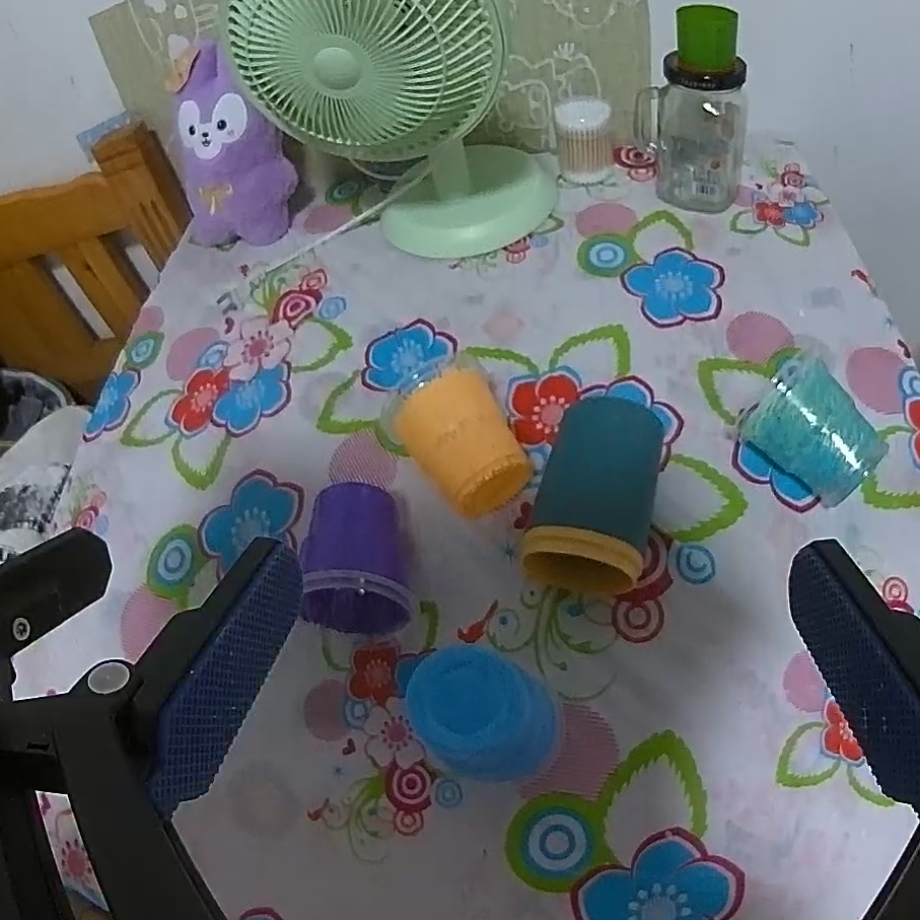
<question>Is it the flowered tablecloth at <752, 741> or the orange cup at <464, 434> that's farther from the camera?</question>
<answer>the orange cup</answer>
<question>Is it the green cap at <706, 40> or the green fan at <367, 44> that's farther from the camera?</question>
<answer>the green cap</answer>
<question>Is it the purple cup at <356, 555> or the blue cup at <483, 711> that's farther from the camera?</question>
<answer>the purple cup</answer>
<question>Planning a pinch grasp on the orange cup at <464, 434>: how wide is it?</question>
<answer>61 mm</answer>
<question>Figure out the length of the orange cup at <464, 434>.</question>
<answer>90 mm</answer>
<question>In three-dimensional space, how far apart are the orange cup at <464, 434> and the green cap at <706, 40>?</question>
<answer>364 mm</answer>
